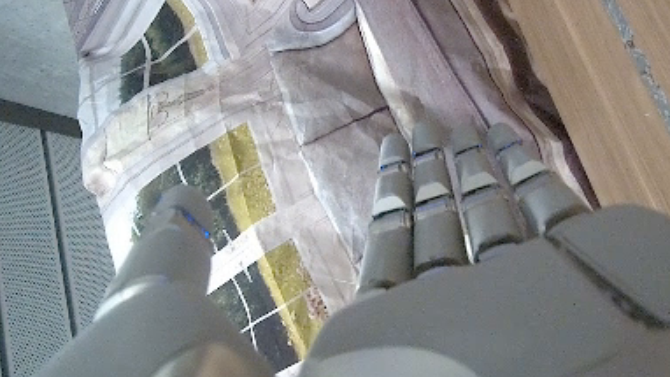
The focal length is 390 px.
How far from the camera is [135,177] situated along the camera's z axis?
0.697 metres

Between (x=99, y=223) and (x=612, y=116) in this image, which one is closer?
(x=612, y=116)

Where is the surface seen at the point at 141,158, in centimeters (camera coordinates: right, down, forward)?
(-30.2, -4.6, 69.6)

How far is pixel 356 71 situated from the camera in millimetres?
642

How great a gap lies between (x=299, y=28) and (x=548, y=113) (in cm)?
43.5

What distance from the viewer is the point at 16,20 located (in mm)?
1190

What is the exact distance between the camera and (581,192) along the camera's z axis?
506mm

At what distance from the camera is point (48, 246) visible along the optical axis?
1.380m

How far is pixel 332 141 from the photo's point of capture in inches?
23.34

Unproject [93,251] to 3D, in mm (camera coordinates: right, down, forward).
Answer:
(-780, 189, 1477)

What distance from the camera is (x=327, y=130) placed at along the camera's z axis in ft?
1.980

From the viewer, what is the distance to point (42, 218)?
1.399 metres

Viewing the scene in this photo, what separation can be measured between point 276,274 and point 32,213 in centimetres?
114.5

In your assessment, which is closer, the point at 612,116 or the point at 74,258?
the point at 612,116

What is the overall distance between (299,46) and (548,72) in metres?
0.407

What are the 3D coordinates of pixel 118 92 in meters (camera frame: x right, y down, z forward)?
(-0.395, -0.168, 0.817)

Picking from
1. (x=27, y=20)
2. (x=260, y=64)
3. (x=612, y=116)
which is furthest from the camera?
(x=27, y=20)

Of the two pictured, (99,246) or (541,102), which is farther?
(99,246)

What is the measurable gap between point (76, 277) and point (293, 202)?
113.0 cm

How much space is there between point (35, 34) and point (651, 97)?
1.481m

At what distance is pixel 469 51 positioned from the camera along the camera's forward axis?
0.550m

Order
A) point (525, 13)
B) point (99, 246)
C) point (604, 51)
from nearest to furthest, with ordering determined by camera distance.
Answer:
point (604, 51), point (525, 13), point (99, 246)

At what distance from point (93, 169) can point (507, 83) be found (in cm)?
71.4
